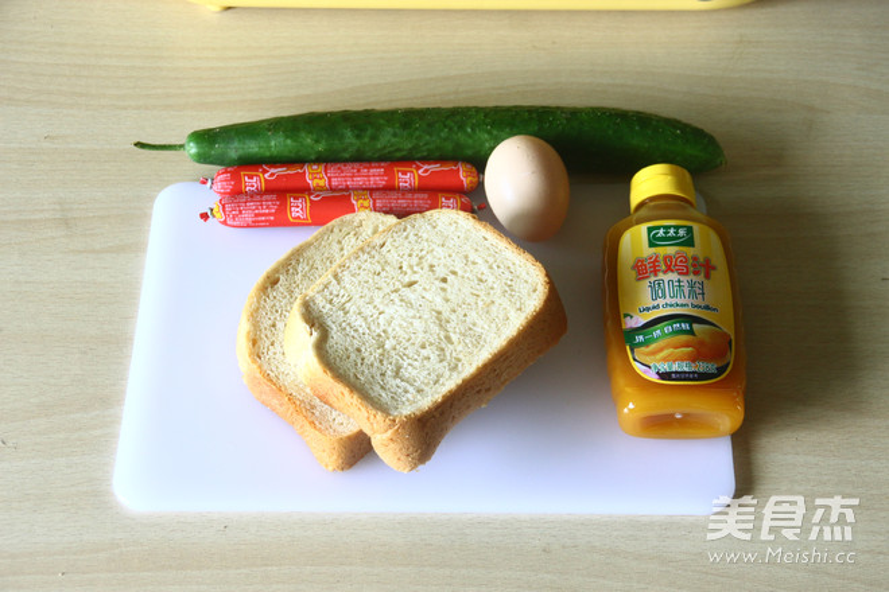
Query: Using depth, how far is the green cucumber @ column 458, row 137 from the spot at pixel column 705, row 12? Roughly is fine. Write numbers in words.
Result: Twenty centimetres.
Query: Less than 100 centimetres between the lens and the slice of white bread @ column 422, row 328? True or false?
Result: True.
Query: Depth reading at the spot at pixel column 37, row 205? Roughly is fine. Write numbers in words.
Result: Sixty-seven centimetres.
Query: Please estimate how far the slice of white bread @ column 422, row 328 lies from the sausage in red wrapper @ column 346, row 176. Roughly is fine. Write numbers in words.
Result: Eleven centimetres.
